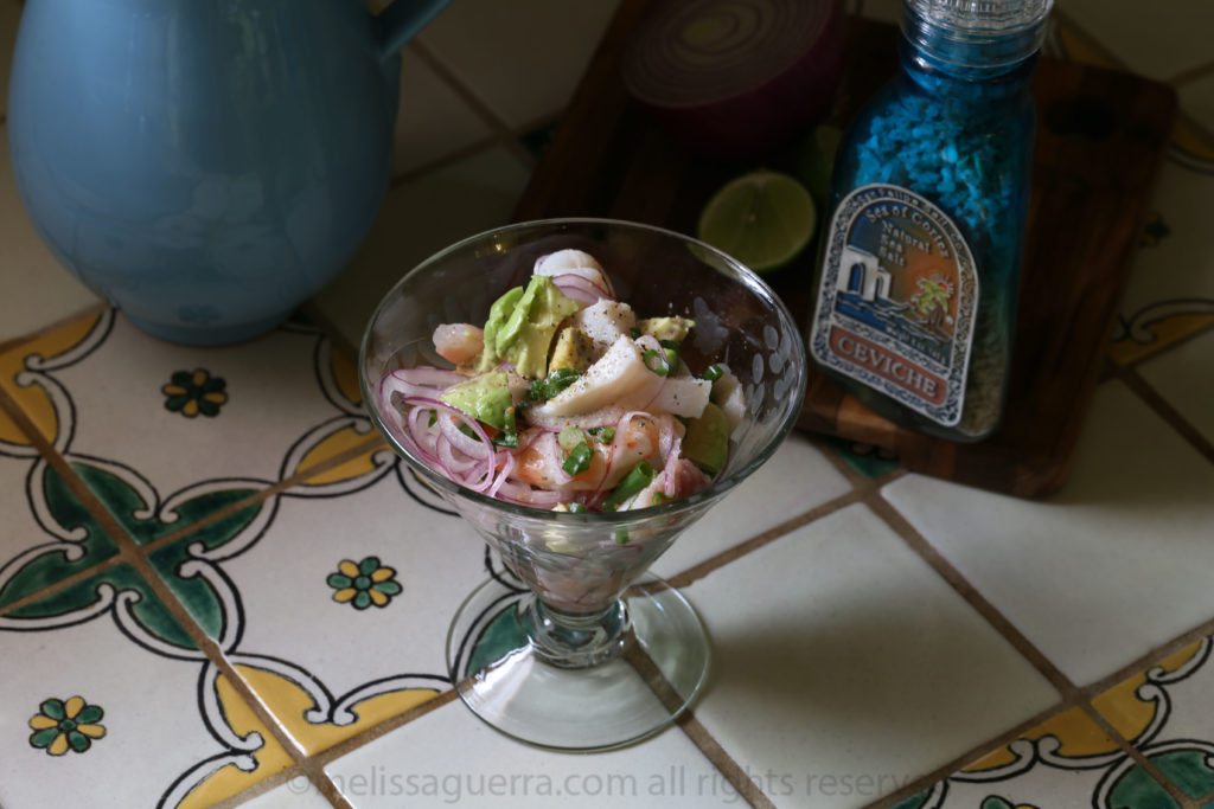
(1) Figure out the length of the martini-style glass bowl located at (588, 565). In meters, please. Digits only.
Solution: 0.148
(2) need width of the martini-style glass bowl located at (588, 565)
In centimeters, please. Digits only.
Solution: 10.0
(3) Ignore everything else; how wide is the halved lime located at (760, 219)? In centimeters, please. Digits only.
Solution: 3.9
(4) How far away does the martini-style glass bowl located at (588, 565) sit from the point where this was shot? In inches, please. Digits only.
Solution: 23.1
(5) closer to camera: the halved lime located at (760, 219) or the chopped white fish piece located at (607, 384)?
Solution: chopped white fish piece
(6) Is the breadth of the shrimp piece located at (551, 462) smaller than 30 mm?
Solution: Yes.
